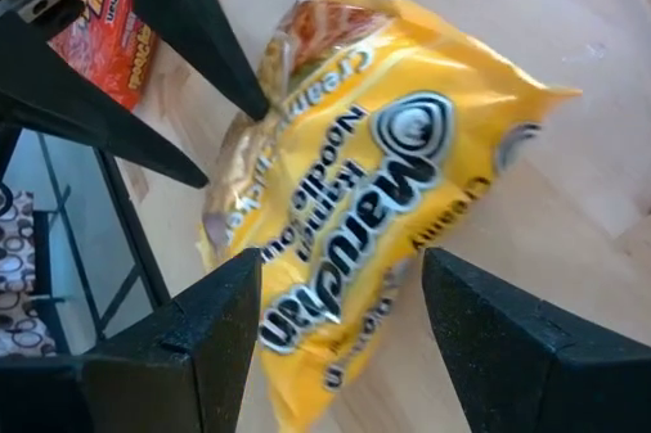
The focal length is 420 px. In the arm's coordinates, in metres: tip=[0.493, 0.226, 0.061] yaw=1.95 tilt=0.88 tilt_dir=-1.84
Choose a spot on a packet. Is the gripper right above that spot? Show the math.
Packet: pixel (104, 45)
Spot straight below the gripper: (384, 267)
Offset right in the picture ~ -0.201 m
Offset up in the picture ~ 0.135 m
Picture right, in the arm's axes = (cos(yaw), sin(yaw)) = (cos(1.95), sin(1.95)) = (-0.370, 0.929)
Picture up, in the arm's axes = (-sin(yaw), cos(yaw)) = (-0.929, -0.370)
Move = offset right * picture right + offset up * picture up = -0.201 * (-0.370, 0.929) + 0.135 * (-0.929, -0.370) = (-0.051, -0.237) m
Target = tip + move = (0.493, 0.226) + (-0.051, -0.237) = (0.442, -0.011) m
Distance to move = sqrt((-0.051)**2 + (-0.237)**2) = 0.242 m
Lined up (within 0.02 m)? 0.242 >= 0.02, so no
